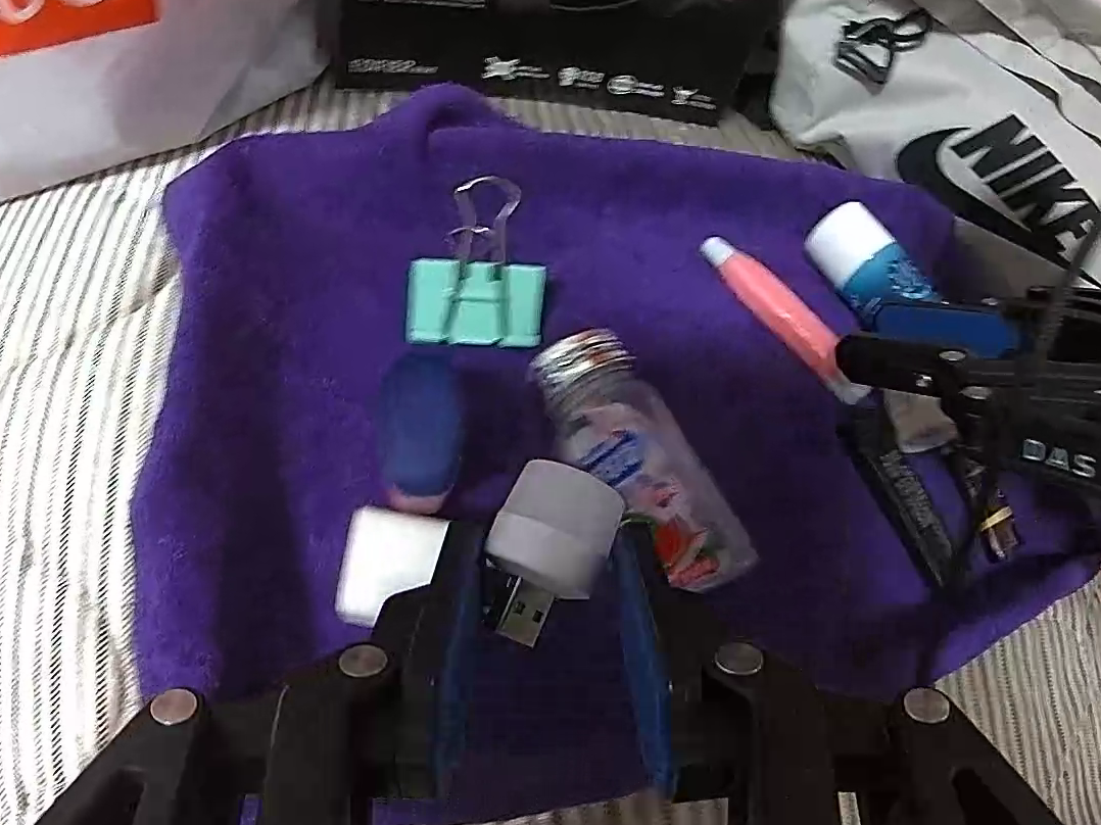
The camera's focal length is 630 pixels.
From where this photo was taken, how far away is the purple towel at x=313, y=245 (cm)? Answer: I'd estimate 19.7cm.
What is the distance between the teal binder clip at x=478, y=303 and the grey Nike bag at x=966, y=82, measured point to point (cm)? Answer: Looks like 27.3cm.
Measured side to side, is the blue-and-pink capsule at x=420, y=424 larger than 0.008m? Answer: Yes
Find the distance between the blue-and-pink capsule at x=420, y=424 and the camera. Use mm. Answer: 147mm or so.
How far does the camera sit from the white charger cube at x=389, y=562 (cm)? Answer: That's 13.6cm.
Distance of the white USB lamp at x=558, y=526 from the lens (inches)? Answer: Estimated at 4.4in.
